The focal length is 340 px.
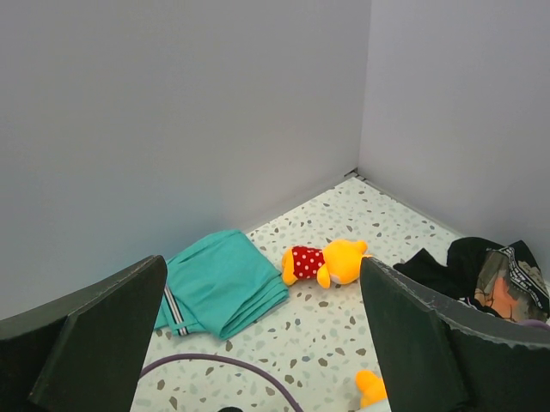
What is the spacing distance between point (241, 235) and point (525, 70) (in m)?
0.698

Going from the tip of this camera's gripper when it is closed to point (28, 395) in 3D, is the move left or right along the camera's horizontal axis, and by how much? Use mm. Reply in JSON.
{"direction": "left", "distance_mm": 42}

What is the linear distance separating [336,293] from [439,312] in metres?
0.694

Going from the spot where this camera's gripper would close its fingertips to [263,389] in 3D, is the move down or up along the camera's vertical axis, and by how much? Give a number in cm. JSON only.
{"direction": "down", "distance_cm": 30.3}

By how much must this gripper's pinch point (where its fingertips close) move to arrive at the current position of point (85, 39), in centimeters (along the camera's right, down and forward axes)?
(-30.1, -29.4, 37.7)

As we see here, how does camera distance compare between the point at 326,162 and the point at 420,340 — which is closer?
the point at 420,340

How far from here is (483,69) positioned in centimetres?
70.1

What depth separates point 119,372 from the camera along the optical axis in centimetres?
10.4

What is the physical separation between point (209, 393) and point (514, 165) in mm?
786

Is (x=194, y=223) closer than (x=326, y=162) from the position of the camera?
Yes

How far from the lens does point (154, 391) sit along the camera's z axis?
24.07 inches

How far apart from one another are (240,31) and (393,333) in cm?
69.7

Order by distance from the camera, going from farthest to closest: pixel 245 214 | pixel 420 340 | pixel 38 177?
1. pixel 245 214
2. pixel 38 177
3. pixel 420 340

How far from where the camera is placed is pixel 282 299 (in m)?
0.729

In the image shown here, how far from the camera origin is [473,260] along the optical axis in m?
0.735

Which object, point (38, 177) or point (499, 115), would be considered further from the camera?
point (499, 115)

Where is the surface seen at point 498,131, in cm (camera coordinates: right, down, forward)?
(47.8, -16.9, 72.9)

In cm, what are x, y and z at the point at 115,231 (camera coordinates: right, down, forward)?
(-35.5, 4.9, 71.7)

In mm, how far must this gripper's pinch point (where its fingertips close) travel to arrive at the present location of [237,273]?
625

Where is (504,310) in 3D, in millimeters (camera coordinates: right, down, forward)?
(419, 190, 618)

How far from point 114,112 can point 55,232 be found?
26.1cm

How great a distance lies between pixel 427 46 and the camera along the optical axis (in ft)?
2.552

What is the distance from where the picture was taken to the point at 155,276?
13.6 cm

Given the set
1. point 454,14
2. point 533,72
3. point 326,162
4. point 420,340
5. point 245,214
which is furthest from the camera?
point 326,162

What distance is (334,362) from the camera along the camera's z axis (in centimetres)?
63.3

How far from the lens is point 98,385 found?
0.303 feet

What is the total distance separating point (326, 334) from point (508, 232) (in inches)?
20.29
